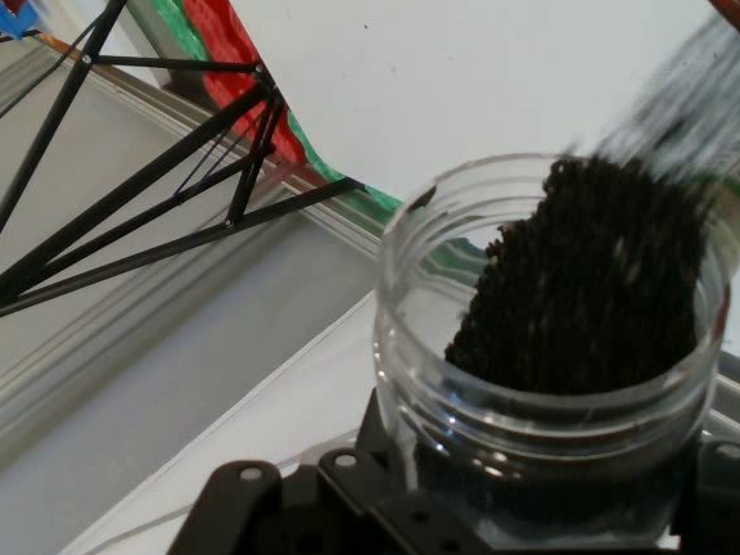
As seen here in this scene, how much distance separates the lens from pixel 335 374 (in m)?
0.903

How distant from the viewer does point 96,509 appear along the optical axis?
0.882m

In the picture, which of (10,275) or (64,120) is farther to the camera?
(64,120)

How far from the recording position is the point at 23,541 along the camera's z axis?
0.887 meters

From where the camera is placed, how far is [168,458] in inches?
35.50

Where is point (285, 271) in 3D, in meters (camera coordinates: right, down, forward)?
(-0.119, -0.008, 1.097)

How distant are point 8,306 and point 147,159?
0.812m

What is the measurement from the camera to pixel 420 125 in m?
0.595

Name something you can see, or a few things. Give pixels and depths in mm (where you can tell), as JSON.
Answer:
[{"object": "clear plastic jar", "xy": [550, 352]}, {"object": "black tripod", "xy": [120, 183]}, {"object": "white tabletop", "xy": [492, 67], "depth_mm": 462}]

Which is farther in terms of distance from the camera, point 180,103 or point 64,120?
point 64,120

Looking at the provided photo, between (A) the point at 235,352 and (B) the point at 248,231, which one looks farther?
(B) the point at 248,231

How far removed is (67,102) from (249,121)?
12.80 inches

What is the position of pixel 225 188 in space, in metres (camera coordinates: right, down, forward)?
(-0.233, -0.144, 1.251)

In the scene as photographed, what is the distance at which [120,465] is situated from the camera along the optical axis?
3.018ft

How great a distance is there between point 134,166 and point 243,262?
0.573 meters

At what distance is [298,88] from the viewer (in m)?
0.751

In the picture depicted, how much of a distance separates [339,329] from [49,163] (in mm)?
1055

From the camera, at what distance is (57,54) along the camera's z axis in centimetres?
216.9
